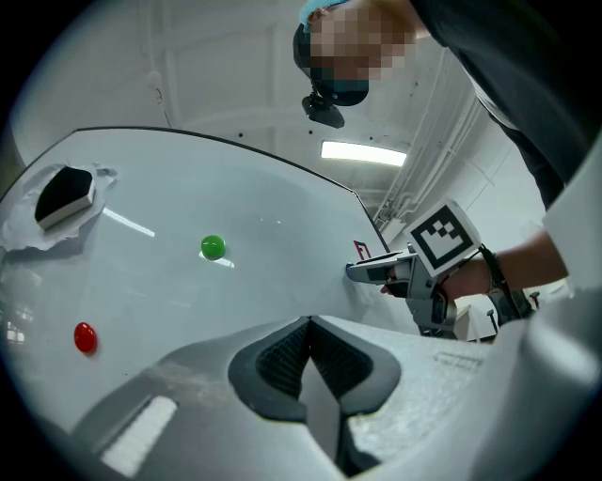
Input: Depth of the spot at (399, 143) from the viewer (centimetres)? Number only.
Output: 201.0
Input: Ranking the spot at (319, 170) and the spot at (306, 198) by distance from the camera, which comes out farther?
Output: spot at (319, 170)
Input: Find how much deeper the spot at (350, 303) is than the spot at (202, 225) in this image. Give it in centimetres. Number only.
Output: 4.8
